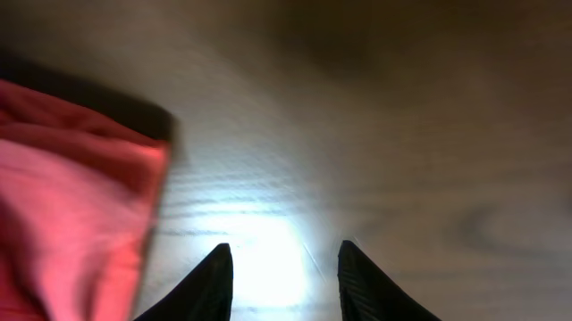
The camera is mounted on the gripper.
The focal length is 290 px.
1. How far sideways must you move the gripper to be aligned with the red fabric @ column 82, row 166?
From here, 11.2 centimeters left.
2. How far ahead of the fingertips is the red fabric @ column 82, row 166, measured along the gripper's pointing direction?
Estimated 7.2 centimeters.
